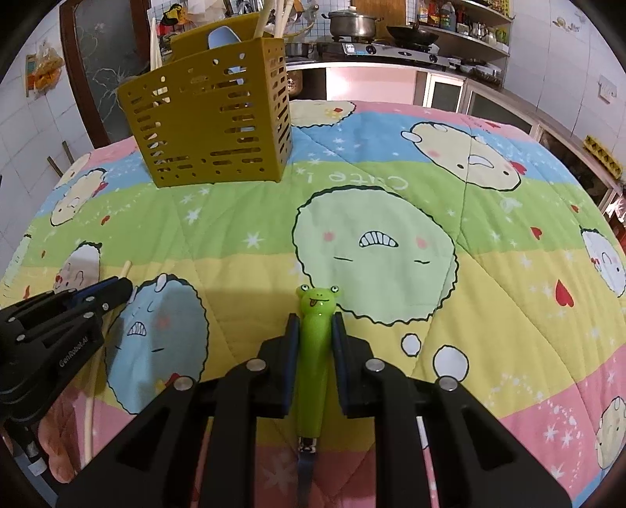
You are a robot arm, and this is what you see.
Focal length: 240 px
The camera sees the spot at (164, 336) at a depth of 12.2 centimetres.
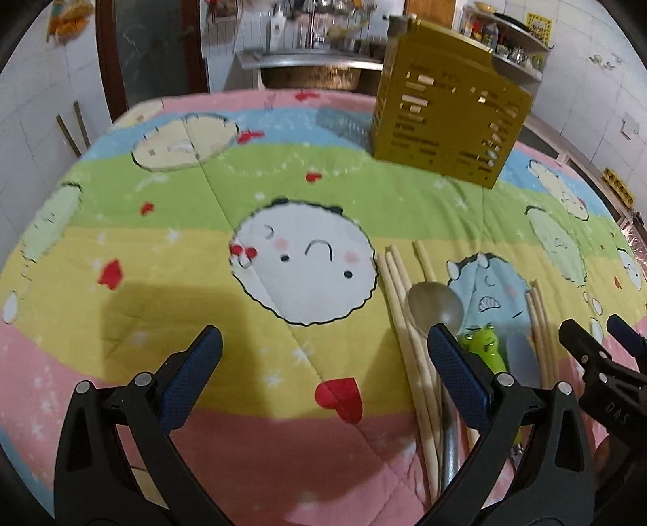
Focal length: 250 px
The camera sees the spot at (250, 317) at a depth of 12.8 centimetres.
